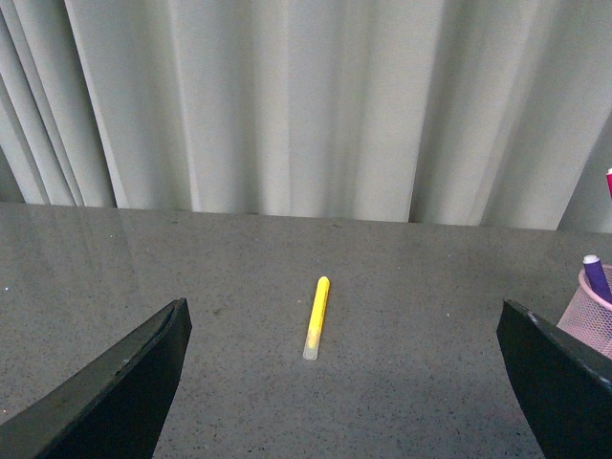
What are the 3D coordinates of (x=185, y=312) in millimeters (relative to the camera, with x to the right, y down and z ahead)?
(-32, 20, 100)

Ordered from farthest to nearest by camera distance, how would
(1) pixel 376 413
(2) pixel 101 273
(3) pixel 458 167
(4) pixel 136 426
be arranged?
(3) pixel 458 167 > (2) pixel 101 273 > (1) pixel 376 413 > (4) pixel 136 426

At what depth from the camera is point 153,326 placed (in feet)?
0.278

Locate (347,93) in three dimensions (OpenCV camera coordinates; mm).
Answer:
(64, -217, 583)

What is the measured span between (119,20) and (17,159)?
30.4 centimetres

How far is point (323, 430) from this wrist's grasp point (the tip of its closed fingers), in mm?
289

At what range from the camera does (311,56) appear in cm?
53.9

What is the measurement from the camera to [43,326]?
44.1 cm

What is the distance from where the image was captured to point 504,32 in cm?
50.9

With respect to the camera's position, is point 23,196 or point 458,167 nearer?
point 458,167

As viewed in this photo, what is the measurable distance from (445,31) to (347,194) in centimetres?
28.9

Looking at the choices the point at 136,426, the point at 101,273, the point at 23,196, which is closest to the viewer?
the point at 136,426

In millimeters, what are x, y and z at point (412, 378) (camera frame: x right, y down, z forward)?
(112, 150, 398)

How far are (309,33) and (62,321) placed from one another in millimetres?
485

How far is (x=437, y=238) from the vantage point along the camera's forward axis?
640mm

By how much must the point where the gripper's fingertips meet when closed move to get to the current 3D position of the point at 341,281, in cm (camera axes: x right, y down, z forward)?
(4.1, 4.3, 42.9)

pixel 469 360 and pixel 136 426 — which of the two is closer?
pixel 136 426

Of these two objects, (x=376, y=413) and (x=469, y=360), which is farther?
(x=469, y=360)

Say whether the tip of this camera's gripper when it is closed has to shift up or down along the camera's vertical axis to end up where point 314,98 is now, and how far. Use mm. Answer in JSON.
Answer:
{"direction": "up", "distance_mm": 227}

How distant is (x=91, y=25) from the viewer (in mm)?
515

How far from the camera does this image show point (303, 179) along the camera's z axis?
647 millimetres

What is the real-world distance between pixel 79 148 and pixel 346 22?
0.464 metres

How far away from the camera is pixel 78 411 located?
6.1 cm

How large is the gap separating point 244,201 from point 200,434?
0.431 m

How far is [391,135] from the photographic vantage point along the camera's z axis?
23.33 inches

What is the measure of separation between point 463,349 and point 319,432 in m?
0.197

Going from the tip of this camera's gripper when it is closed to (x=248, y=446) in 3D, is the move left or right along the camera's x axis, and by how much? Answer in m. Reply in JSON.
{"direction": "left", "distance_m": 0.059}
